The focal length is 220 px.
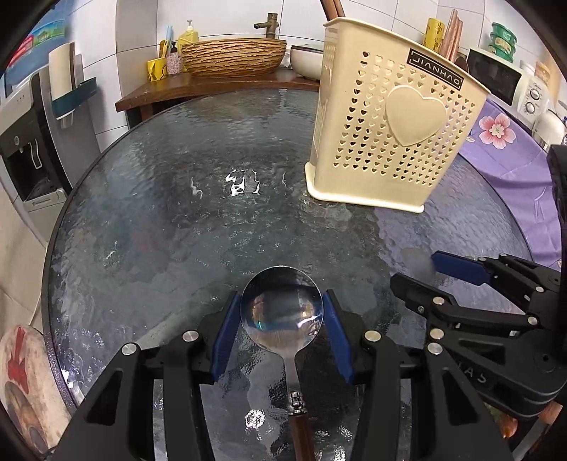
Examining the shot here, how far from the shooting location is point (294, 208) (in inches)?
7.37

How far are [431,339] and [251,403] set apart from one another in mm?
96

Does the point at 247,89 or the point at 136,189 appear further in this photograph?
the point at 247,89

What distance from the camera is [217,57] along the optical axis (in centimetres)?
46.4

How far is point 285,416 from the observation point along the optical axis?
0.293 feet

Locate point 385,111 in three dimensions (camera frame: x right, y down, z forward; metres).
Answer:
(0.073, -0.091, 0.123)

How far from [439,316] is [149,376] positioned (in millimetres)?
135

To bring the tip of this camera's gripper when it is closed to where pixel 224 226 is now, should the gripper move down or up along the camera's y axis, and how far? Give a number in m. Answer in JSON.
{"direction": "up", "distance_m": 0.045}

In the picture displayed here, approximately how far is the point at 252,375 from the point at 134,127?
0.424m

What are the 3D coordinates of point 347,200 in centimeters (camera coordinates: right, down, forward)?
(5.9, -3.6, 19.4)

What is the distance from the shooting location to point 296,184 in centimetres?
20.9

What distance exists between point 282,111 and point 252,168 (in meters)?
0.211

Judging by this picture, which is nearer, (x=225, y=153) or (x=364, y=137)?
(x=364, y=137)

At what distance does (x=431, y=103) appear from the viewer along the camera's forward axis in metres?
0.107

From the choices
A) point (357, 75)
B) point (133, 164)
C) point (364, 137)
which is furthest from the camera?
point (133, 164)

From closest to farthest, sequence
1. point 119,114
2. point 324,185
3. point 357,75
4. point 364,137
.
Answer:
point 357,75 → point 364,137 → point 324,185 → point 119,114

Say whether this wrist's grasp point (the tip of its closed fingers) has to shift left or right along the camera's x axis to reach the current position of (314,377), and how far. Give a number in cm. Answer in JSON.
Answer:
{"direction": "right", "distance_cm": 1.8}

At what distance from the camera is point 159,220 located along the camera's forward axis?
0.540ft

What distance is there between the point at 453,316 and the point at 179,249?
17.9 cm

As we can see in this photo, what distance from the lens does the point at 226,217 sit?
0.173 m

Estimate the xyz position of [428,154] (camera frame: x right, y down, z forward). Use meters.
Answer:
(0.126, -0.074, 0.147)

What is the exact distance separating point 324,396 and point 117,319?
140 millimetres

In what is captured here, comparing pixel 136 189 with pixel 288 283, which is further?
pixel 136 189

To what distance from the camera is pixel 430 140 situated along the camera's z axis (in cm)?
13.7

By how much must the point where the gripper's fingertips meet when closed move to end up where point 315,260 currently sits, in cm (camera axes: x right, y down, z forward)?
(2.4, -1.9, 2.5)

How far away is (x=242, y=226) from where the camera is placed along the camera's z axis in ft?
0.554

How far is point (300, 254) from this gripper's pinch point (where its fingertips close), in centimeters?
3.8
